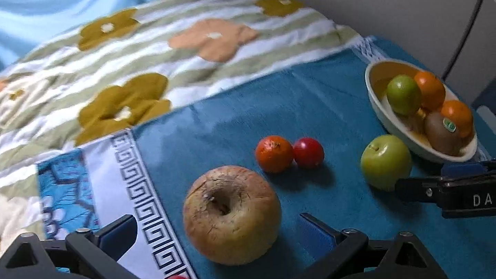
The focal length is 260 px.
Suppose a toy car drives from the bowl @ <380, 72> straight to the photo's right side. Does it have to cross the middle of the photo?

no

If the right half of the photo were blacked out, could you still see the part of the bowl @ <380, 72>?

no

